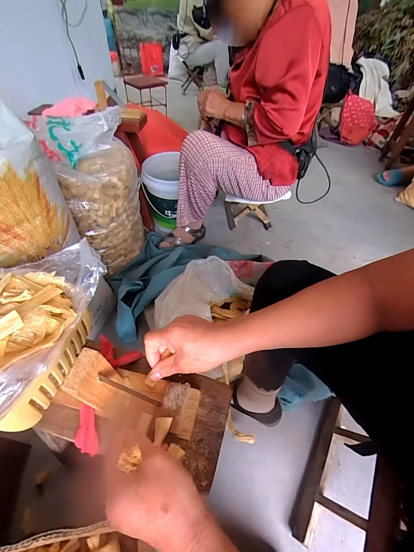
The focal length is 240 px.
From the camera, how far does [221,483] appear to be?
0.563 meters

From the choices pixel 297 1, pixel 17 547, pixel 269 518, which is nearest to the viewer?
pixel 17 547

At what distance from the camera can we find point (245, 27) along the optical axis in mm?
1024

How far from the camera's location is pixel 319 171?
126.1cm

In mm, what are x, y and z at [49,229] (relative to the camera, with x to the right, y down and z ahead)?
(-308, -90, 476)

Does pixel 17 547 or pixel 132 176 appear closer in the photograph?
pixel 17 547

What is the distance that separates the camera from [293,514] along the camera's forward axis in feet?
1.724

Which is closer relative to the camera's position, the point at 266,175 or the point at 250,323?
the point at 250,323

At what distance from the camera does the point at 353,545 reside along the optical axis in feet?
1.643

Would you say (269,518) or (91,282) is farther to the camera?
(269,518)

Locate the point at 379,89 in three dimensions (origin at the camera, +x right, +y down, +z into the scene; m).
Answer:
(1.414, -1.528, 2.003)

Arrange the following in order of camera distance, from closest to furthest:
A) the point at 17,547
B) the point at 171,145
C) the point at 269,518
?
the point at 17,547 → the point at 269,518 → the point at 171,145

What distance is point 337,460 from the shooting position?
586 millimetres

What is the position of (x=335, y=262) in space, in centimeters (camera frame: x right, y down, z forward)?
(55.6, -5.7, 105.1)

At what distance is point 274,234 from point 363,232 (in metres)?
0.431

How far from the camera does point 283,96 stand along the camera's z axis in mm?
665

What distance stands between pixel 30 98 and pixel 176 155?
95.9 centimetres

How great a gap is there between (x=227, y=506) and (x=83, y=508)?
323 millimetres

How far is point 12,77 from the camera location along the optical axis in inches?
47.71

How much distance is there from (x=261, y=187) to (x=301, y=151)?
186 millimetres

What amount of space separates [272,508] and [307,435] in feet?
0.582

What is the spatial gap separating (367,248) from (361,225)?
0.165m

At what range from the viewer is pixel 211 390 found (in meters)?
0.348
